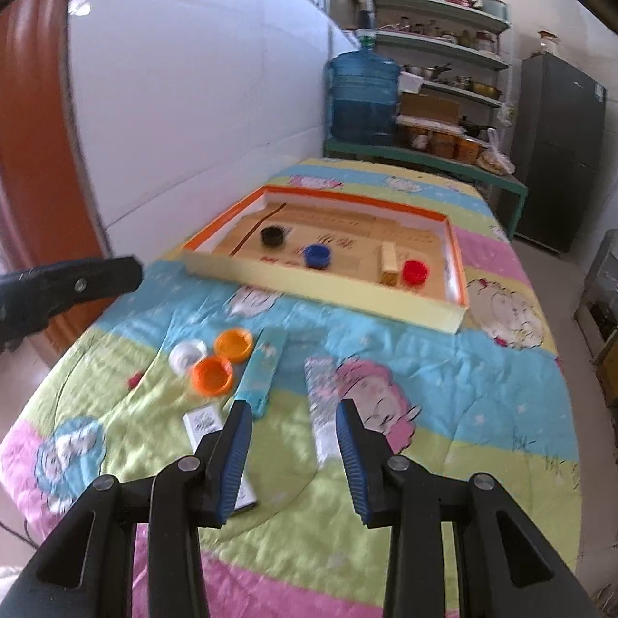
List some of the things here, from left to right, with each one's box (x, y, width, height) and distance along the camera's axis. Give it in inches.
white bottle cap: [168, 340, 39, 36]; 9.0 in
shallow cardboard box: [182, 185, 286, 148]; 11.6 in
orange bottle cap: [190, 356, 43, 41]; 8.3 in
orange bottle cap: [214, 328, 40, 35]; 9.3 in
black bottle cap: [260, 226, 24, 22]; 13.7 in
blue bottle cap: [303, 244, 28, 26]; 12.9 in
wooden block: [380, 241, 19, 46]; 11.3 in
red bottle cap: [402, 260, 27, 26]; 11.9 in

